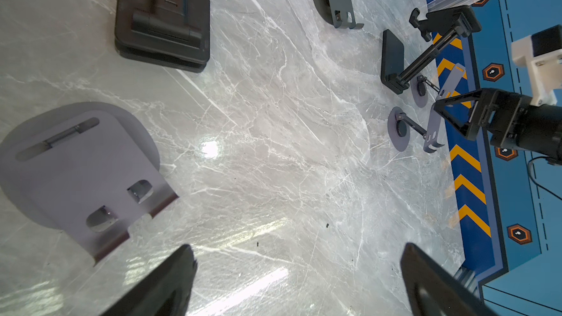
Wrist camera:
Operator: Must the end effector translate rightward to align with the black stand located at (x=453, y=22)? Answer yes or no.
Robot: Yes.
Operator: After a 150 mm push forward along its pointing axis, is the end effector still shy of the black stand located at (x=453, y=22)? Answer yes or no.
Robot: Yes.
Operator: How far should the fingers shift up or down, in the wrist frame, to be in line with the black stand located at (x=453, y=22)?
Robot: 83 mm up.
